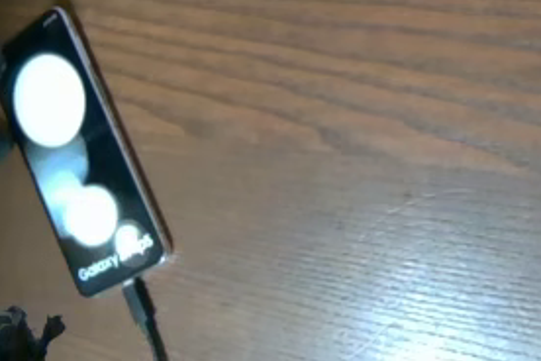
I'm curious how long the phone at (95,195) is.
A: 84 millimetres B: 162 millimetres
B
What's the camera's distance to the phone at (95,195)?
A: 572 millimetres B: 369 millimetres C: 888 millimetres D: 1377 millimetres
B
